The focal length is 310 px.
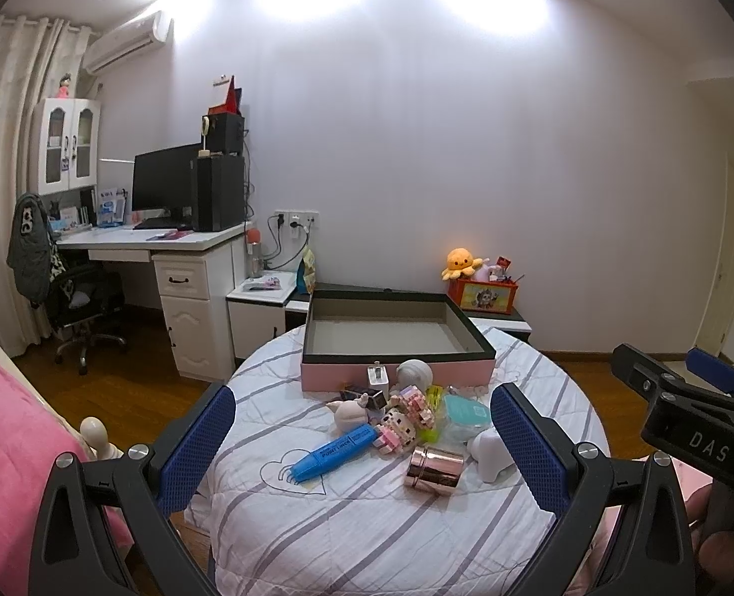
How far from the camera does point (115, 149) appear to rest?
4.772 ft

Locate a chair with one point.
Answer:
[77, 308]

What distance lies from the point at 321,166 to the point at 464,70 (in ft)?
3.116

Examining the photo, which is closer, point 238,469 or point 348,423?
point 238,469

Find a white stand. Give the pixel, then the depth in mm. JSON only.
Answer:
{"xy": [490, 453], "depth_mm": 274}

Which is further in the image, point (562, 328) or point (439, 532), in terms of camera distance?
point (562, 328)

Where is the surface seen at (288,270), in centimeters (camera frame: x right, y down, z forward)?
(-43.4, -15.3, 167.3)

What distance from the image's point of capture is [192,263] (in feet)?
3.735

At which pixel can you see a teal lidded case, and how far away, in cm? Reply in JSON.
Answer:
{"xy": [468, 410], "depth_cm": 33.3}

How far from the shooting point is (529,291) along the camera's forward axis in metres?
1.640

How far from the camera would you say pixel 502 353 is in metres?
0.523

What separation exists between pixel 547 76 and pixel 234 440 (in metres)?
2.060

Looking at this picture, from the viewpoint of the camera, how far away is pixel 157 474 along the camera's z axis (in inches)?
2.22

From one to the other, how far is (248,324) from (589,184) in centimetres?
204.3

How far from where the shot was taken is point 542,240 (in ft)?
5.023

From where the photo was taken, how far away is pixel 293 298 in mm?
1455

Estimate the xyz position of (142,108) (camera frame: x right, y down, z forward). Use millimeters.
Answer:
(-1495, -1269, 1358)

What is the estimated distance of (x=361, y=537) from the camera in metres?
0.210

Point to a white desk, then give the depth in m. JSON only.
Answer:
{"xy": [177, 277], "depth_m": 1.163}

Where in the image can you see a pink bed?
(2, 448)

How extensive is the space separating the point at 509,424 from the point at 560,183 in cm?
181.2

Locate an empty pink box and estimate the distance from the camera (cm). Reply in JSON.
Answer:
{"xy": [334, 376], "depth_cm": 39.8}

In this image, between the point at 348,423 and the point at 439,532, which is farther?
the point at 348,423
